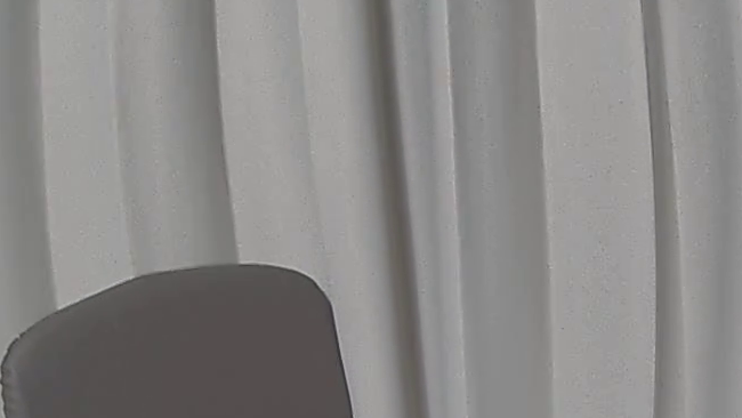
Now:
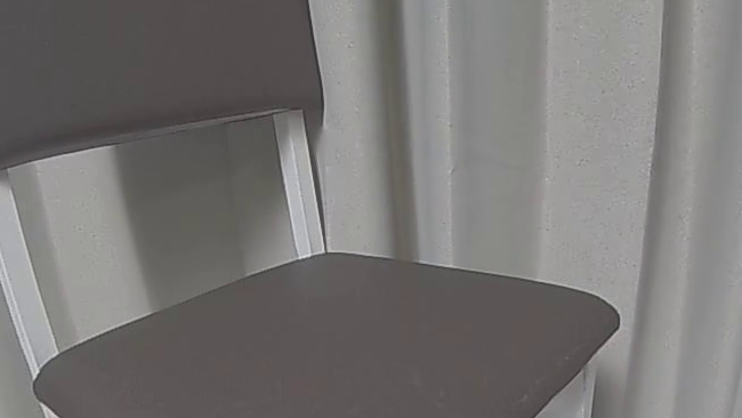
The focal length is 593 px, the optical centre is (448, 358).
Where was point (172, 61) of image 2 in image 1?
[220, 412]
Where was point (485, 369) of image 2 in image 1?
out of view
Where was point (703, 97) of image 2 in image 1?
[696, 381]
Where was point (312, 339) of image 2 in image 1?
out of view
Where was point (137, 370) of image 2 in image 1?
out of view
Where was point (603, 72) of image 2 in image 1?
[603, 375]
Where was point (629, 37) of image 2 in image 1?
[626, 345]
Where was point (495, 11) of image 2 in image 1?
[505, 335]
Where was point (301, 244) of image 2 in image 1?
out of view
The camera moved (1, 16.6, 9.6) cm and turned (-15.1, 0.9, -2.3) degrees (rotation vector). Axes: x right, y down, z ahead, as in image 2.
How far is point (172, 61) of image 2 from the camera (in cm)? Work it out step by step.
Same point in image 1: (220, 412)
Lens distortion: too large to triangulate
Depth ~ 48.3 cm
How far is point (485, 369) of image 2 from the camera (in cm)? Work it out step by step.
Same point in image 1: out of view, so can't triangulate
Depth ~ 40.9 cm
